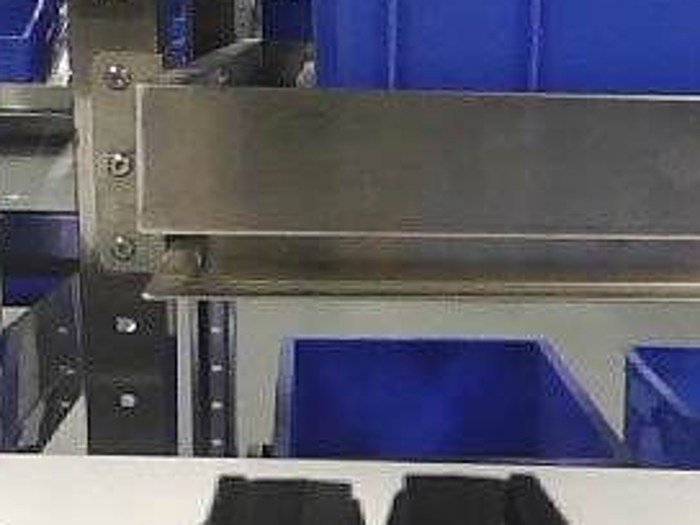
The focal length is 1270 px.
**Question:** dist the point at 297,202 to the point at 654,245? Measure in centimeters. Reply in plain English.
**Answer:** The Euclidean distance from the point at 297,202 to the point at 654,245 measures 17.4 cm.

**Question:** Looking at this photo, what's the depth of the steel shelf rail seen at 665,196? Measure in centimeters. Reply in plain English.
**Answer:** From the lens, the steel shelf rail seen at 665,196 is about 59.2 cm away.

